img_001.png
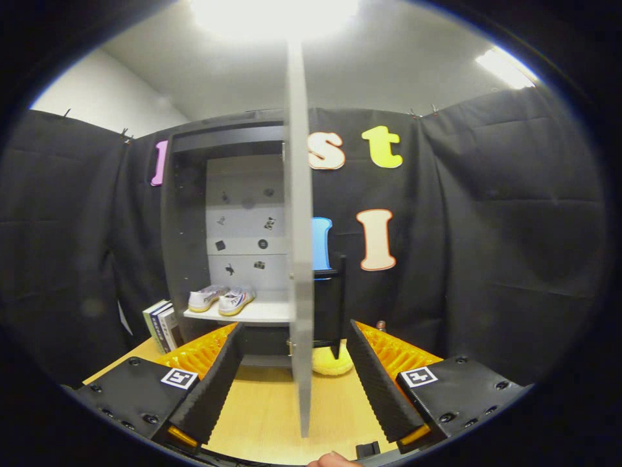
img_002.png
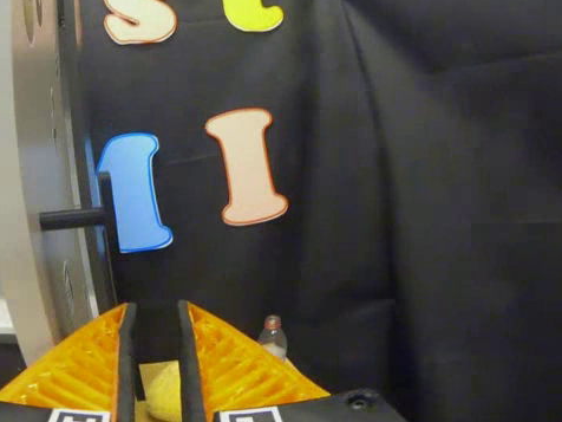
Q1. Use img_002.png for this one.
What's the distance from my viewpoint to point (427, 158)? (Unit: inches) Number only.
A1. 31.9

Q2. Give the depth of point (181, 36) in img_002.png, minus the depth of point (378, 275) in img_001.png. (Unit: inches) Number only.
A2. -7.3

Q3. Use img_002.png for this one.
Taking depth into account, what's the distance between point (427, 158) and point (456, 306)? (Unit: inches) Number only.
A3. 15.6

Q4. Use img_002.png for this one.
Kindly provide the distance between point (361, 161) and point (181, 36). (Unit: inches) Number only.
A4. 19.3

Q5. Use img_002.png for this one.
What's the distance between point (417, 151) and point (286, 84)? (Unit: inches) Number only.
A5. 13.1

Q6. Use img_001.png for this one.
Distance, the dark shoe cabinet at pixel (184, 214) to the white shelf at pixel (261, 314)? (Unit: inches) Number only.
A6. 17.1

